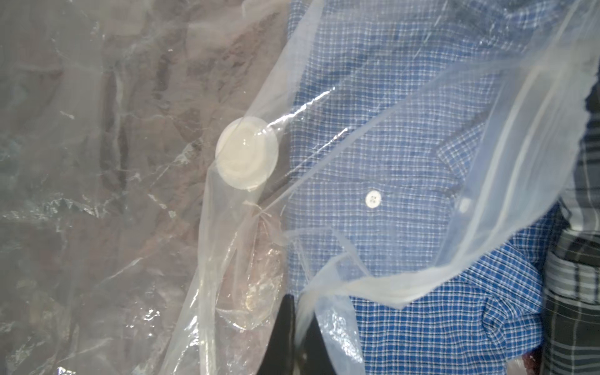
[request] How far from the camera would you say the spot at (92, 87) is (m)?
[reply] Estimated at 0.171 m.
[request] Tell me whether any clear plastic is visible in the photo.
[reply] Yes, clear plastic is visible.
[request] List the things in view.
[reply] Clear plastic bag, round whitish disc, blue checked shirt, dark plaid fabric, gripper tips
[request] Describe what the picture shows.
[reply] A clear plastic bag with a round whitish disc on it lies partly over a folded blue checked shirt, with dark plaid fabric at the right and dark gripper tips at the bottom.
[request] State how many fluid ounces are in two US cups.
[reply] 16 fluid ounces
